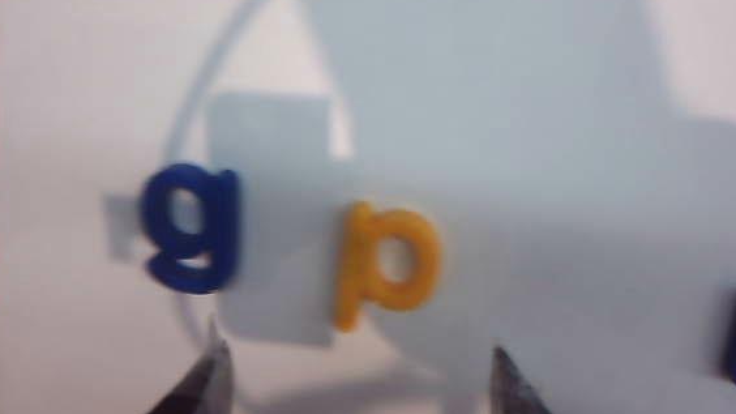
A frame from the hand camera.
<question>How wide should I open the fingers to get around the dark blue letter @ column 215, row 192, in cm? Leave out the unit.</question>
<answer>2.3</answer>
